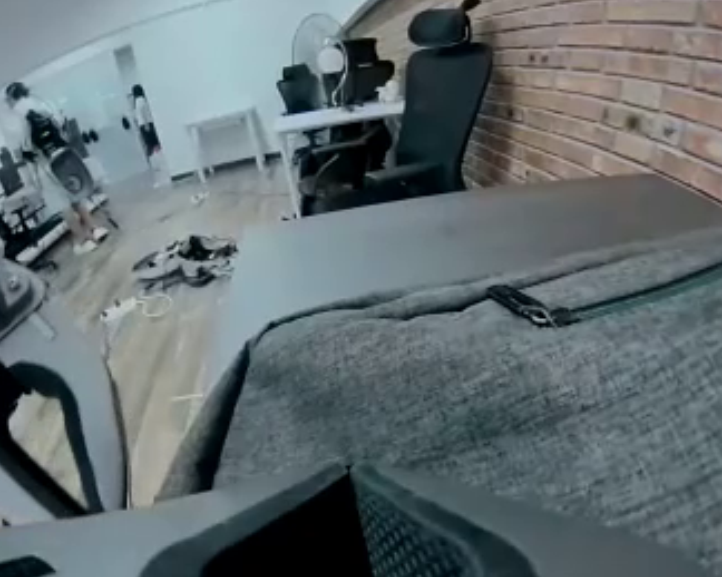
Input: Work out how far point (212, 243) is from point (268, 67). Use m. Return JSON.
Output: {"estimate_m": 2.48}
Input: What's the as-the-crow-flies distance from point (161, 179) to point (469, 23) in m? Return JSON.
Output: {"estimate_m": 4.47}
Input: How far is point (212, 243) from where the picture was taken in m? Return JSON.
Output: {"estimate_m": 2.25}
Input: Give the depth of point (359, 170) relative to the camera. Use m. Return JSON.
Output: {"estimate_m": 1.57}
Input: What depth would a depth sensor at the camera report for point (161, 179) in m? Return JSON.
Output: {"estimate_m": 4.10}
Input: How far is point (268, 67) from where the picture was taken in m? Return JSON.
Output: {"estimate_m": 3.39}
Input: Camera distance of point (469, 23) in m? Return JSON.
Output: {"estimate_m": 0.92}
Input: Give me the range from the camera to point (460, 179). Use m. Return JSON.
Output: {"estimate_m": 1.10}
